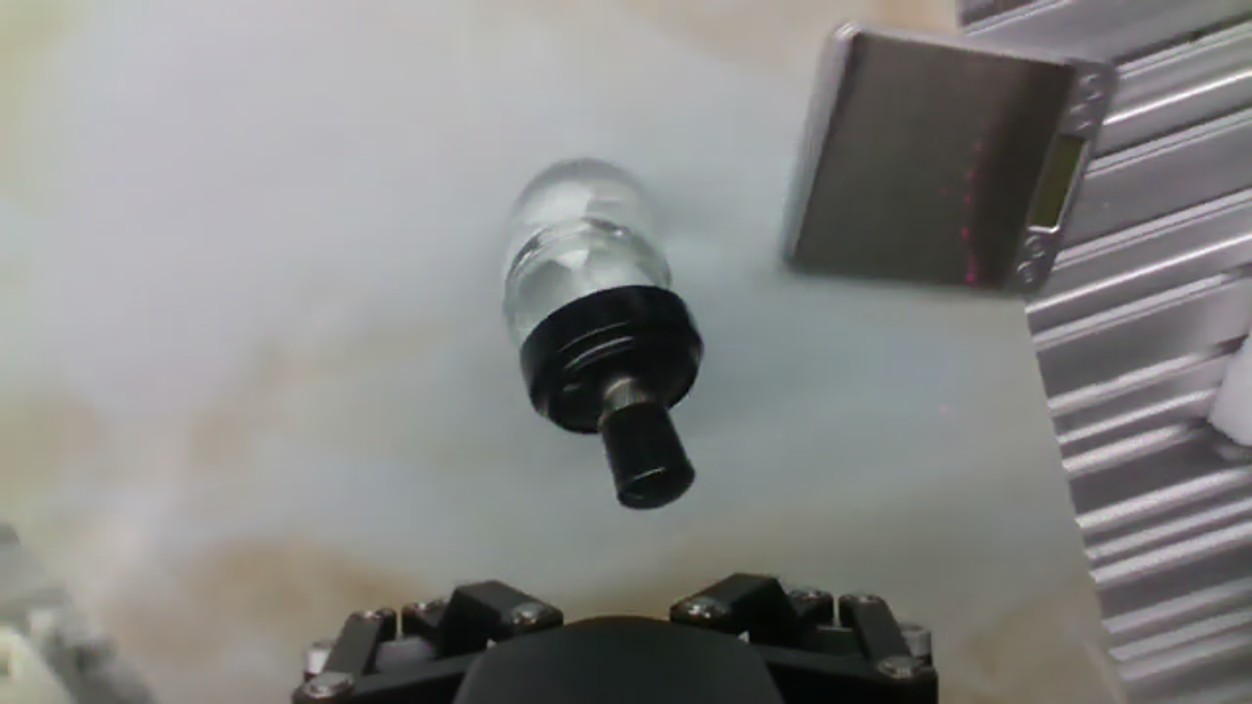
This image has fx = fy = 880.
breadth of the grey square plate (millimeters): 125
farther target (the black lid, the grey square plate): grey square plate
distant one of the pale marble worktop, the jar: pale marble worktop
